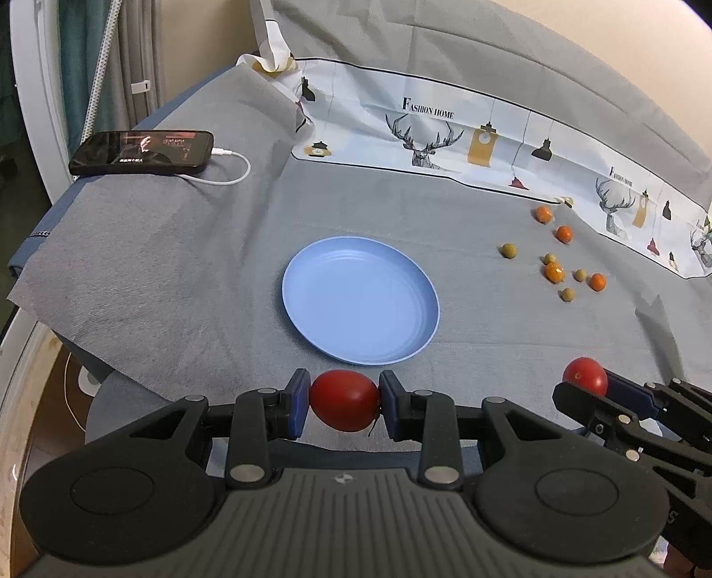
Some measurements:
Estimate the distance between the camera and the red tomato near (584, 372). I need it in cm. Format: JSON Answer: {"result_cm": 14.8}
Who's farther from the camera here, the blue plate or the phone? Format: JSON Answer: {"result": "blue plate"}
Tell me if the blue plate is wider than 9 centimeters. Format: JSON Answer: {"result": true}
